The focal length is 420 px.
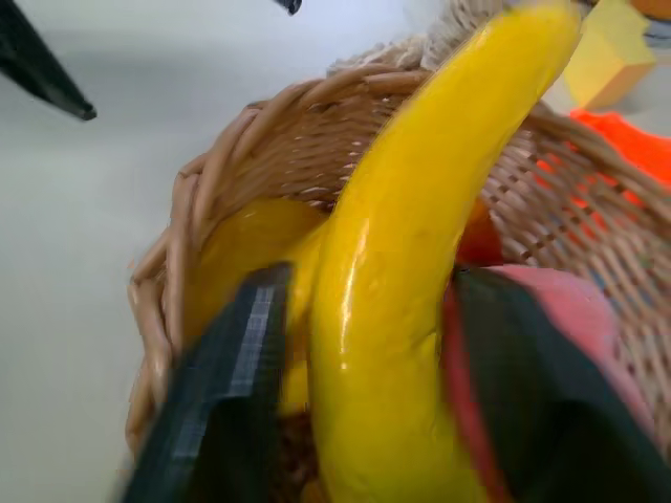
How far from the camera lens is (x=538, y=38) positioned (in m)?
0.100

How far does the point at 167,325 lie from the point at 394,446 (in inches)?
2.25

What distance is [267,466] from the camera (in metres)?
0.068

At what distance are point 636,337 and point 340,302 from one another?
13.7 cm

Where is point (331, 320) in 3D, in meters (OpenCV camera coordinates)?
(0.000, 0.014, 0.082)

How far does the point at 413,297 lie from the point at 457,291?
0.012 meters

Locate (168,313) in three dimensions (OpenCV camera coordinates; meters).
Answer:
(-0.038, 0.015, 0.097)

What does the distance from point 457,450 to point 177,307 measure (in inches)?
2.70

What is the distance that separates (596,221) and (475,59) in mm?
105

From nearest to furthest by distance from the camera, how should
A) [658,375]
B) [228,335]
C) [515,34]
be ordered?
[228,335] → [515,34] → [658,375]

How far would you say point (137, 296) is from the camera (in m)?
0.101

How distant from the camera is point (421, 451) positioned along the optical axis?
3.09 inches

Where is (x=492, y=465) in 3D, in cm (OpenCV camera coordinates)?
(3.1, 4.1, 7.8)

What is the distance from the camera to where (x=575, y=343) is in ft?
0.226

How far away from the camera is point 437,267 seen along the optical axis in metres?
0.087

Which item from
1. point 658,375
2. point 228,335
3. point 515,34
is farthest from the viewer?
point 658,375

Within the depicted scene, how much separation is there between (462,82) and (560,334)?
6.0 centimetres

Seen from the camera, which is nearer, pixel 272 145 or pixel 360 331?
pixel 360 331

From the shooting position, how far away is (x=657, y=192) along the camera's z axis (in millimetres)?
142

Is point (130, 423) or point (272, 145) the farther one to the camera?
point (272, 145)

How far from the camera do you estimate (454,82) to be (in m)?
0.096

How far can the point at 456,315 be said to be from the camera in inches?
3.44

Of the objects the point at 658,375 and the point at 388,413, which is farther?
the point at 658,375
